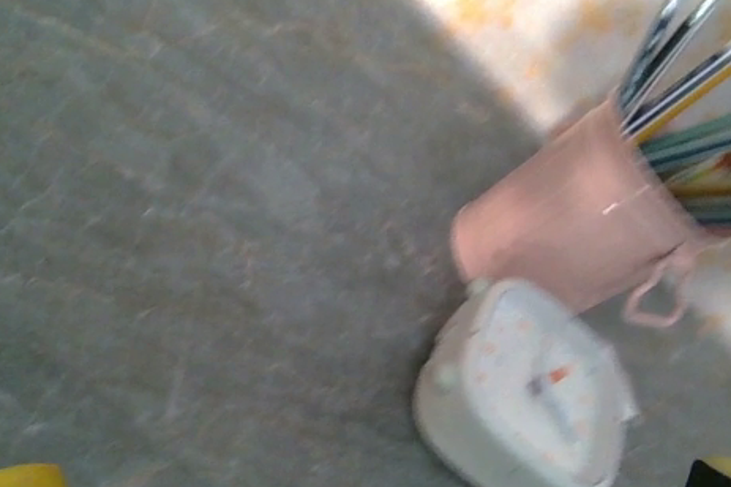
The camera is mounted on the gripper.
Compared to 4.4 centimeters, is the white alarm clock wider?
Yes
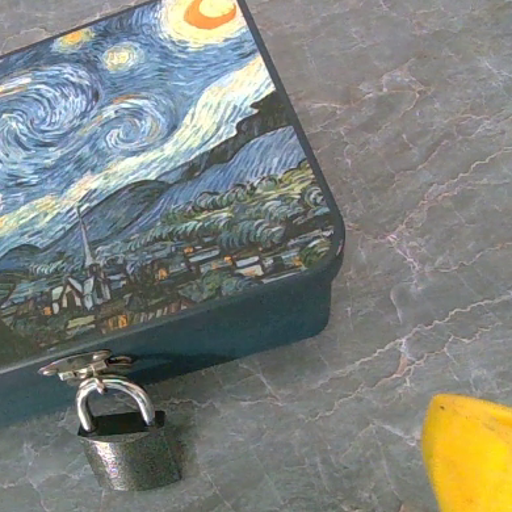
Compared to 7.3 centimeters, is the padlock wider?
No
